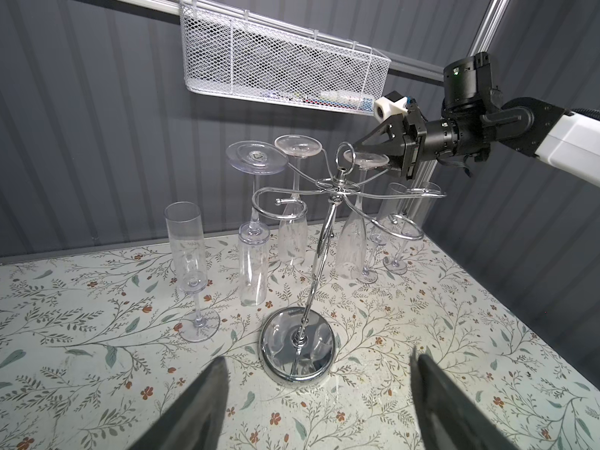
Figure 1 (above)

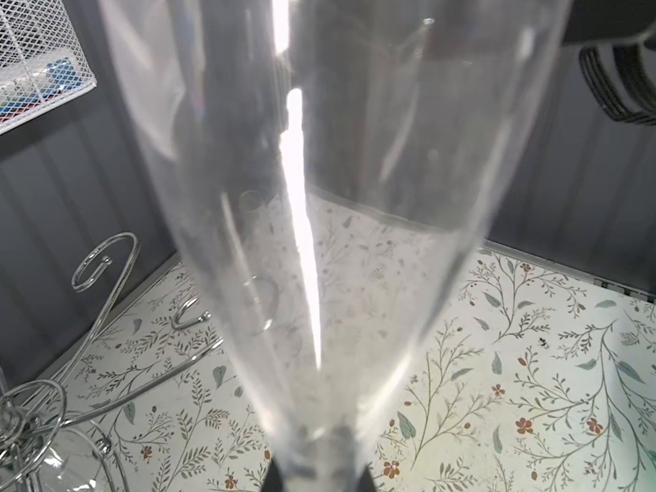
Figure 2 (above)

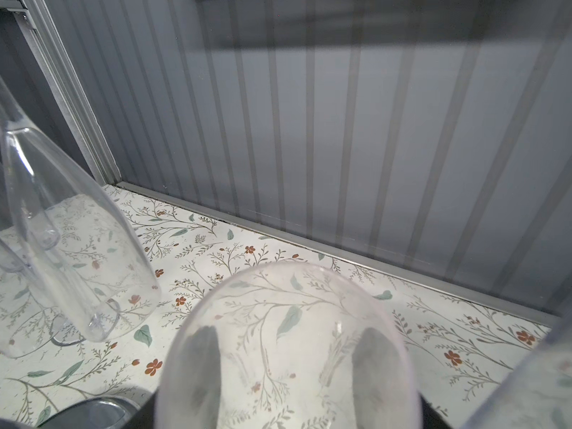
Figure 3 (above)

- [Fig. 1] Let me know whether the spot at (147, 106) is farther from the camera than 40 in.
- No.
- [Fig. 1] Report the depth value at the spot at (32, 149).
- Along the camera's viewing axis, the spot at (32, 149) is 19.7 in out.
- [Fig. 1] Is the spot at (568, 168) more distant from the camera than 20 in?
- No.
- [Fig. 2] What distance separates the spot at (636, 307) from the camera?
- The camera is separated from the spot at (636, 307) by 24.7 in.
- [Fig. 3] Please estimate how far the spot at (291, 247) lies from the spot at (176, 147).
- Taking depth into account, the spot at (291, 247) and the spot at (176, 147) are 12.7 in apart.
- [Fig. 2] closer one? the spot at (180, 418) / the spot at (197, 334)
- For the spot at (180, 418) versus the spot at (197, 334), closer to the camera is the spot at (180, 418).
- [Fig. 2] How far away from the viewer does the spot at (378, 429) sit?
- Looking through the camera, the spot at (378, 429) is about 3.1 in away.
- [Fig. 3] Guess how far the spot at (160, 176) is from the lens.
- Relative to the camera, the spot at (160, 176) sits at a depth of 23.6 in.
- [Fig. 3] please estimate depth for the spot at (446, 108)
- The estimated depth of the spot at (446, 108) from the camera is 10.2 in.
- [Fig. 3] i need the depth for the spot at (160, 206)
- From where the picture was taken, the spot at (160, 206) is about 21.3 in away.
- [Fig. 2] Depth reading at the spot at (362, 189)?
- The estimated depth of the spot at (362, 189) from the camera is 3.4 in.
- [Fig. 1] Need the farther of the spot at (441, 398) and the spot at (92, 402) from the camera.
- Between the spot at (441, 398) and the spot at (92, 402), the greater distance from the camera belongs to the spot at (92, 402).
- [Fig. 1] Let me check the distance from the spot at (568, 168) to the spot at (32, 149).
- Straight-line distance, the spot at (568, 168) to the spot at (32, 149): 33.0 in.
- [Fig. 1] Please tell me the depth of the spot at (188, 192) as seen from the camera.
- The camera's distance to the spot at (188, 192) comes out to 25.7 in.
